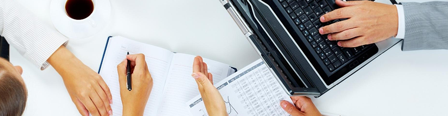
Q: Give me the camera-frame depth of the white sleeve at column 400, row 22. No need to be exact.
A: Approx. 964 millimetres
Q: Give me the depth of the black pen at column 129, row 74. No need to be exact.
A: Approx. 1003 millimetres
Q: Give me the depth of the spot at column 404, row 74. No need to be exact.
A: Approx. 1066 millimetres
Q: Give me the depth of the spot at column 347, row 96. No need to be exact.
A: Approx. 1076 millimetres
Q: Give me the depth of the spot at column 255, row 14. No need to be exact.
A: Approx. 940 millimetres
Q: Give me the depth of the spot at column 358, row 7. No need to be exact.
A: Approx. 958 millimetres
